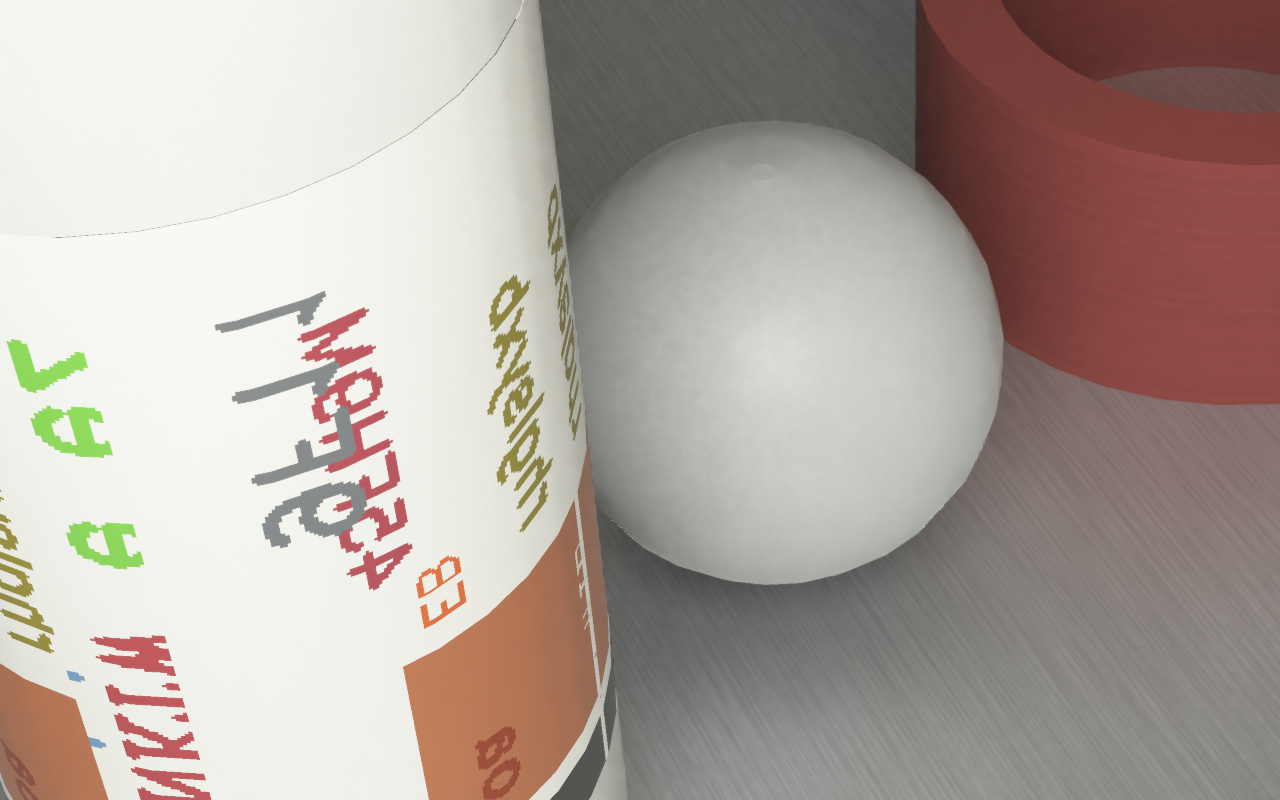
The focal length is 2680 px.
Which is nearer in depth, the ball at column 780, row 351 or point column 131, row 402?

The closer one is point column 131, row 402.

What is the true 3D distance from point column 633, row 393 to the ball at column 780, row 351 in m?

That's roughly 0.021 m.

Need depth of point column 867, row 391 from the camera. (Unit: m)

Close to 0.357 m.

